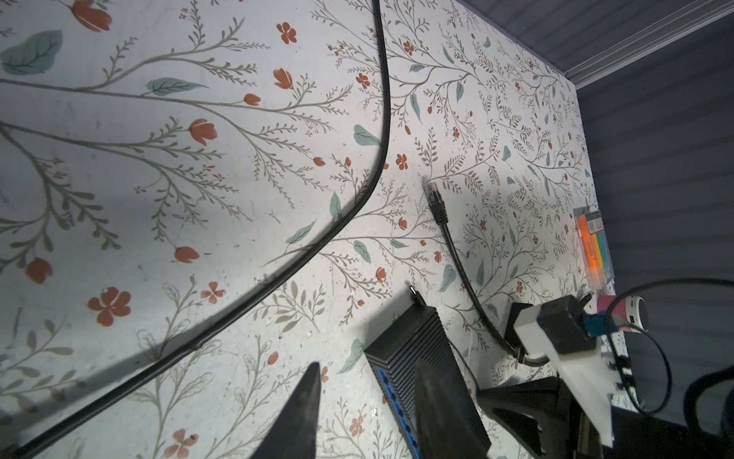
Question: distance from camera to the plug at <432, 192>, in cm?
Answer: 27.4cm

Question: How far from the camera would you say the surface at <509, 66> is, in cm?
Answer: 43.3cm

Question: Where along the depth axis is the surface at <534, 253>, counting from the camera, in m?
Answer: 0.395m

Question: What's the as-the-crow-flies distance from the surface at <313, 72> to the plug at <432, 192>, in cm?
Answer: 15.5cm

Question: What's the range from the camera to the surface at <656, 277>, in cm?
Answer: 55.4cm

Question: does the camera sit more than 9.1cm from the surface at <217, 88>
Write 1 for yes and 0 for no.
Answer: 1

